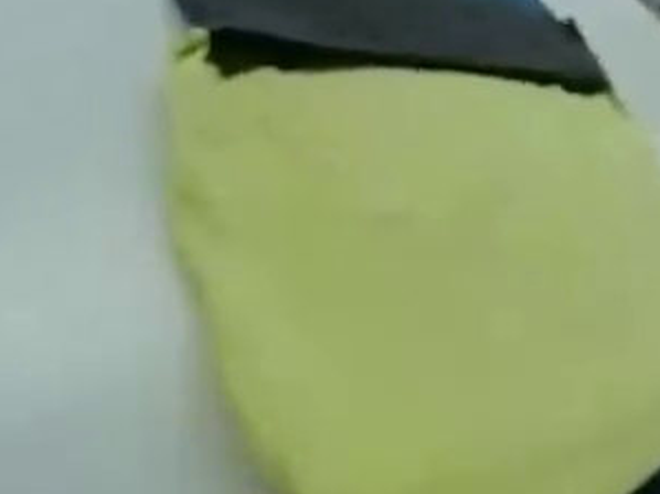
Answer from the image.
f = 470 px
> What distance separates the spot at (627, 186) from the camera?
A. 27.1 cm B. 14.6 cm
A. 27.1 cm
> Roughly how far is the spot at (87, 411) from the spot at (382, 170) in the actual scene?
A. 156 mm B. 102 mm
A. 156 mm
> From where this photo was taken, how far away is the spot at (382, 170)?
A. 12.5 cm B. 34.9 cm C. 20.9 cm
C. 20.9 cm
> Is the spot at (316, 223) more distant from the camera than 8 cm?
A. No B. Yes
B. Yes
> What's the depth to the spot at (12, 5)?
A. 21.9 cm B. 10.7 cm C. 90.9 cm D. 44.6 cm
A. 21.9 cm
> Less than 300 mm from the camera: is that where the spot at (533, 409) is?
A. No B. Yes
B. Yes
